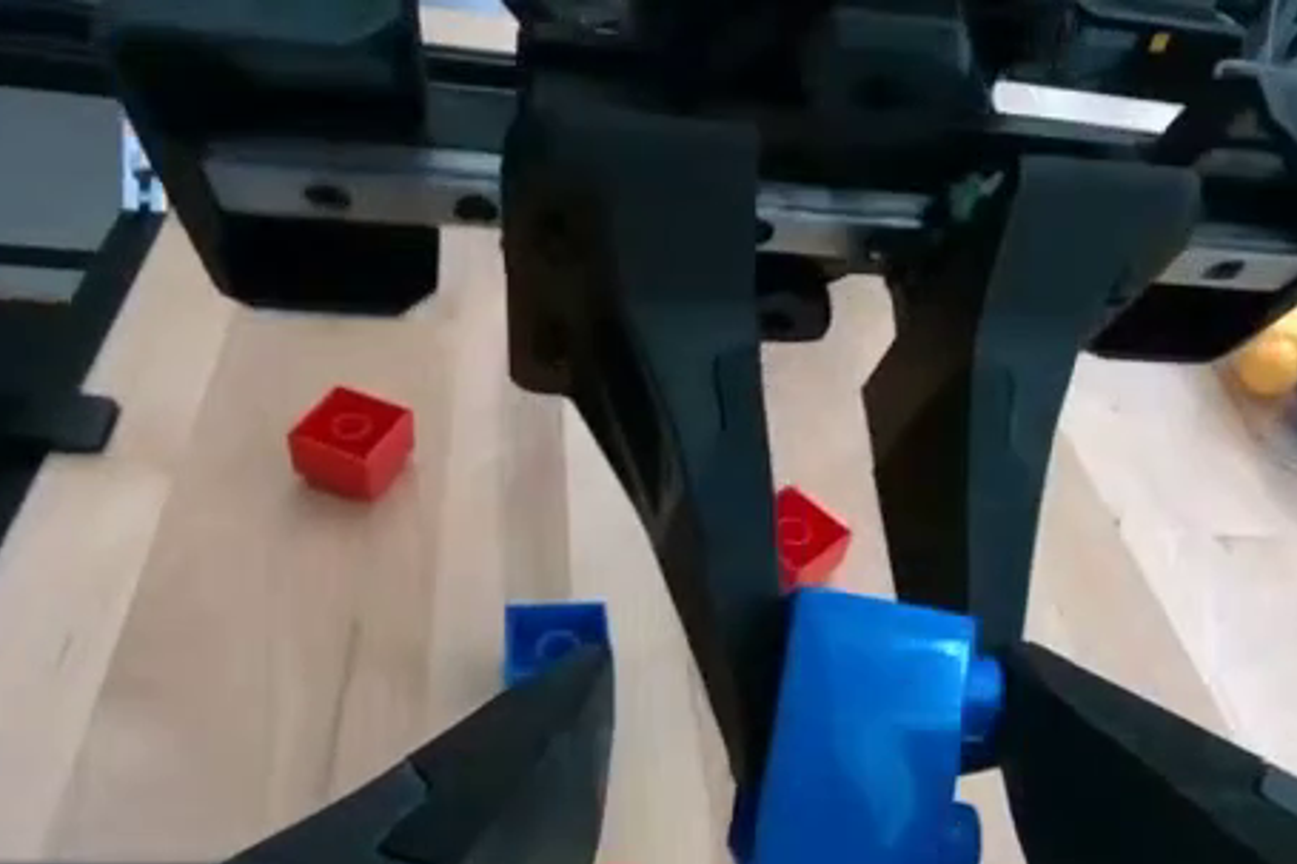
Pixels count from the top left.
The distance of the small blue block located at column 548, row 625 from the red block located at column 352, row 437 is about 108 millimetres.
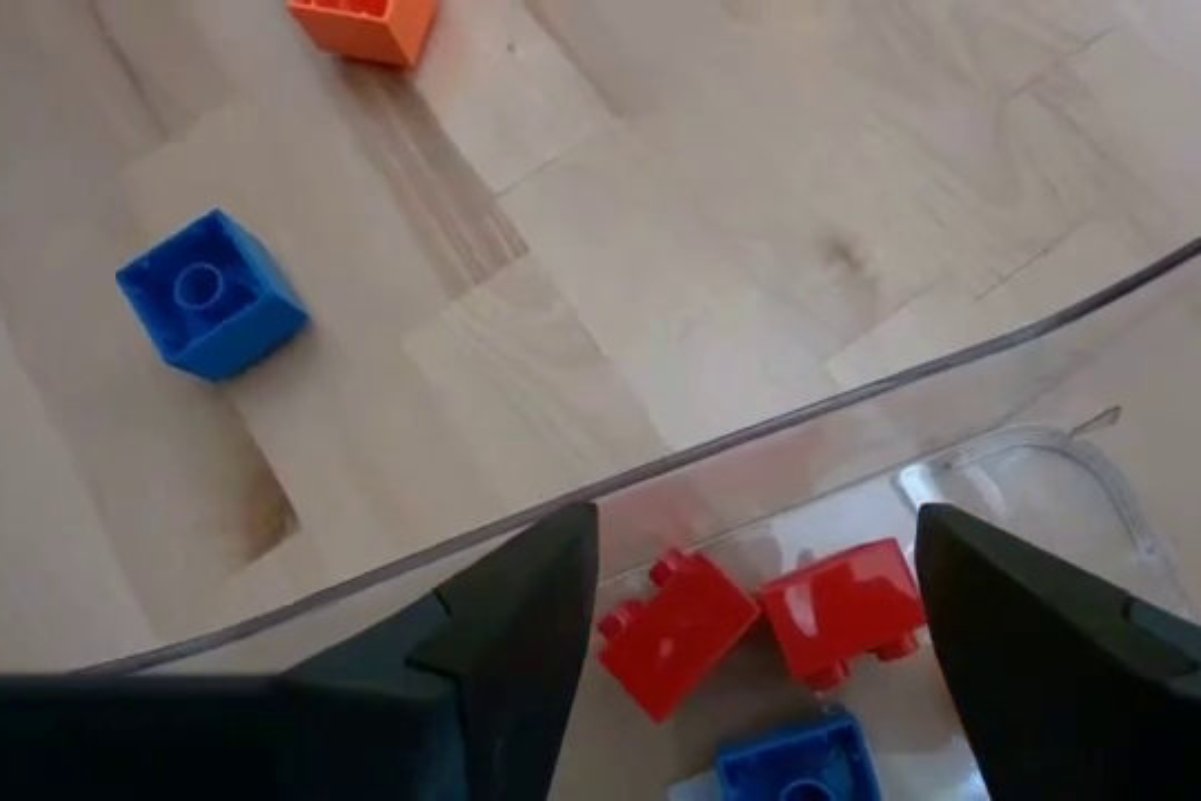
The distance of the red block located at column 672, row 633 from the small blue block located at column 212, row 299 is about 149 millimetres.
